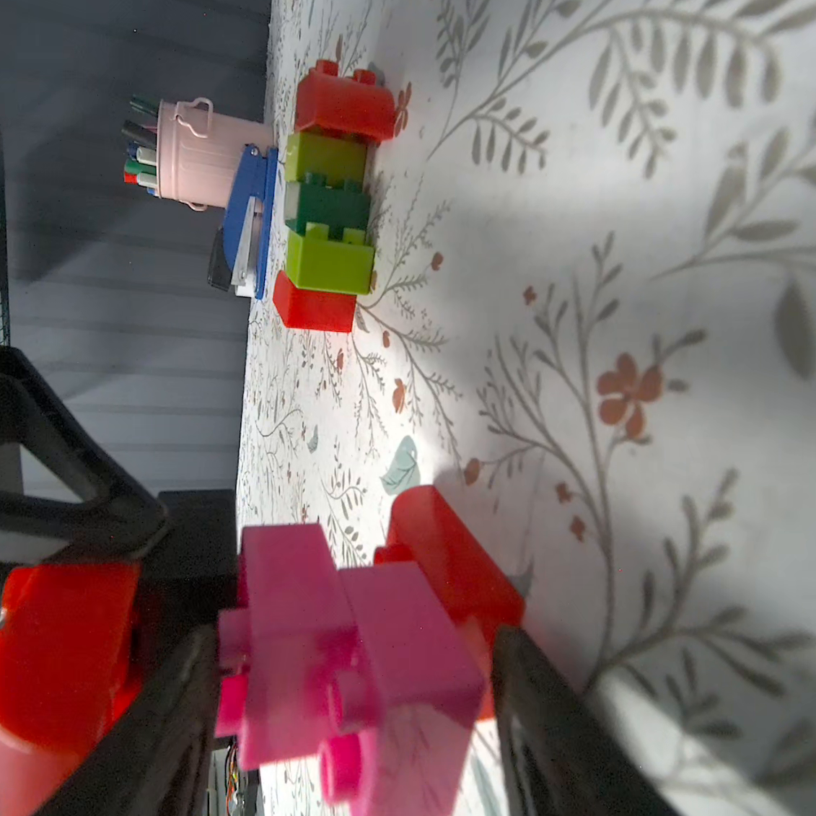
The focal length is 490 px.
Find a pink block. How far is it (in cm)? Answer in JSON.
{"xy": [408, 695], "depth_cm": 8.3}
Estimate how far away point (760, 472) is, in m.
0.061
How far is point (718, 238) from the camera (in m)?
0.068
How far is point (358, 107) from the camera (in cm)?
18.7
